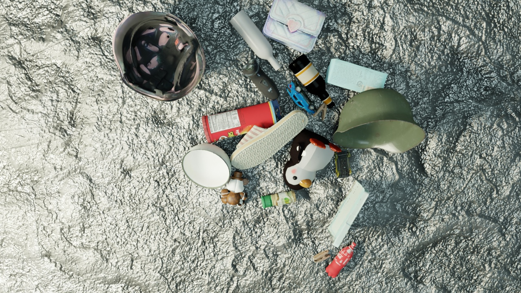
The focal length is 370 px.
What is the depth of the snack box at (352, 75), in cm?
113.5
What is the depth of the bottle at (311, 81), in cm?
112.9
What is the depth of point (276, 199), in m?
1.190
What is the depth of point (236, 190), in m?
1.155
